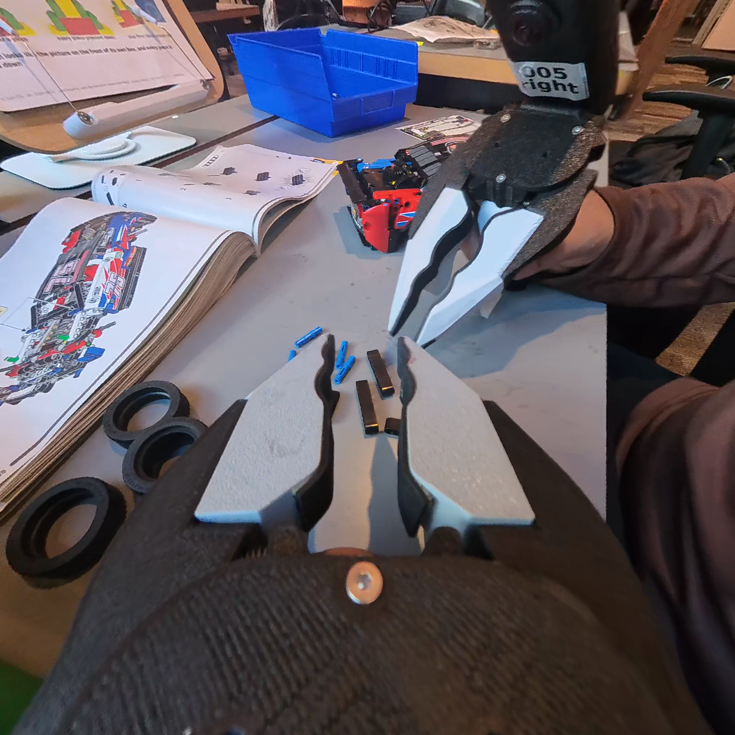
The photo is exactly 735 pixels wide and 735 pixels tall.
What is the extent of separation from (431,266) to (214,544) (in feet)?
0.607

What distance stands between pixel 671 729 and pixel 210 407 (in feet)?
0.707

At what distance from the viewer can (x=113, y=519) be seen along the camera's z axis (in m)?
0.152

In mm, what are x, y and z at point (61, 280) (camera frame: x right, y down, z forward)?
(-246, -70, 247)

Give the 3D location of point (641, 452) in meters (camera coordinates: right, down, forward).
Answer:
(0.230, 0.071, 0.260)

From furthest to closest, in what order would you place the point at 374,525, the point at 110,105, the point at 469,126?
the point at 469,126
the point at 110,105
the point at 374,525

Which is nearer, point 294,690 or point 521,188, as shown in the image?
point 294,690

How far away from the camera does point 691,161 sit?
0.757 metres

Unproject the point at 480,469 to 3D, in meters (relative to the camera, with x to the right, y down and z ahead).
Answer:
(0.027, 0.024, 0.073)

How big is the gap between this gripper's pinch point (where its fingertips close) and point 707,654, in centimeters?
25.0

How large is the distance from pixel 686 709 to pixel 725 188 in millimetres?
347

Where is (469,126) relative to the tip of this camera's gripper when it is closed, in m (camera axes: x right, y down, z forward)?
(0.189, -0.432, 0.421)

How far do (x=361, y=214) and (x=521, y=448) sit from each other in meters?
0.271

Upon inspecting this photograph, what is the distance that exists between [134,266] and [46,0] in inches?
13.45

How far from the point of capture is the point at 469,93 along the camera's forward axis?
63.2cm

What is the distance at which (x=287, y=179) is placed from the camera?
1.377ft

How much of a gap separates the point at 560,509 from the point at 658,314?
1023 millimetres

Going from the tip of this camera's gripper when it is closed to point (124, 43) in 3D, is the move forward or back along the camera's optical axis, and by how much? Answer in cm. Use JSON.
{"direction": "forward", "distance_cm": 22.1}

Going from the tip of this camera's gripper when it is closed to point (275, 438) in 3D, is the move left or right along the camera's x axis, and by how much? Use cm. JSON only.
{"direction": "left", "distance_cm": 2.4}

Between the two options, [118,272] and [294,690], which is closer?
[294,690]

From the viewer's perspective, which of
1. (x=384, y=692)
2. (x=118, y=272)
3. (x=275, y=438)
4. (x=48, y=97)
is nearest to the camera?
(x=384, y=692)

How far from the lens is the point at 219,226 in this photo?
30.0 centimetres

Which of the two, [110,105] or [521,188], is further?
[110,105]

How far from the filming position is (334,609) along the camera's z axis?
47 mm

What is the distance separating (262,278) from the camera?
28.7 cm

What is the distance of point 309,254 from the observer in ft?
1.021

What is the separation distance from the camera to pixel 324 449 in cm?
7.8
